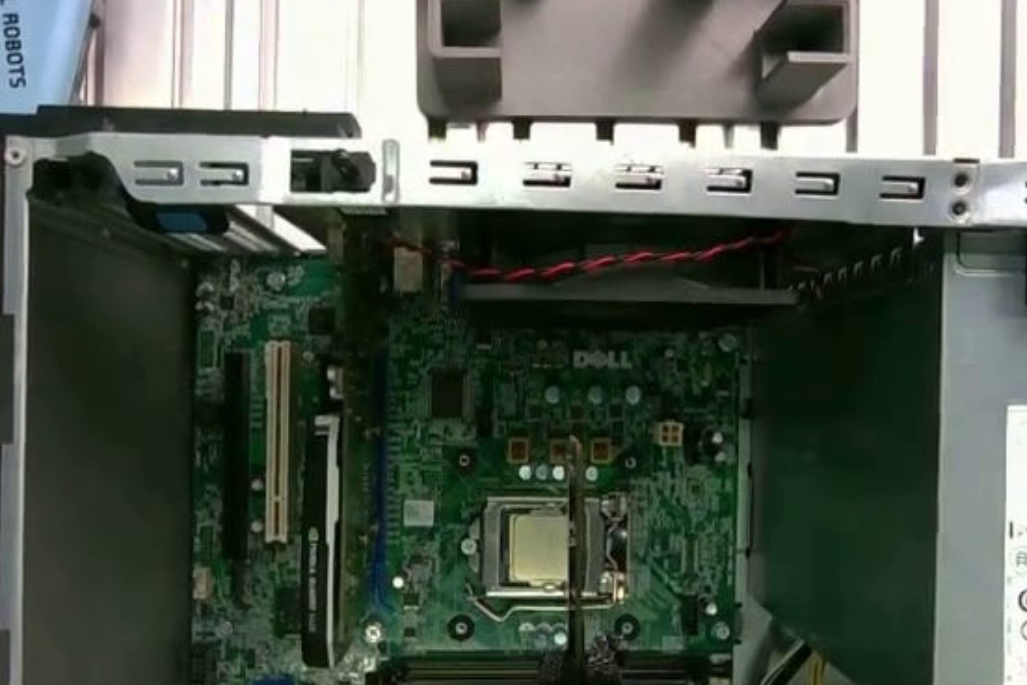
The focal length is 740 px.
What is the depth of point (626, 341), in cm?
33.5
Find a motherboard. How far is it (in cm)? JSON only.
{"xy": [382, 466], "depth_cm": 31.7}
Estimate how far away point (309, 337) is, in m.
0.33
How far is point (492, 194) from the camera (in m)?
0.17
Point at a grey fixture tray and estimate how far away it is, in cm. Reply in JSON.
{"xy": [540, 28], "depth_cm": 34.0}
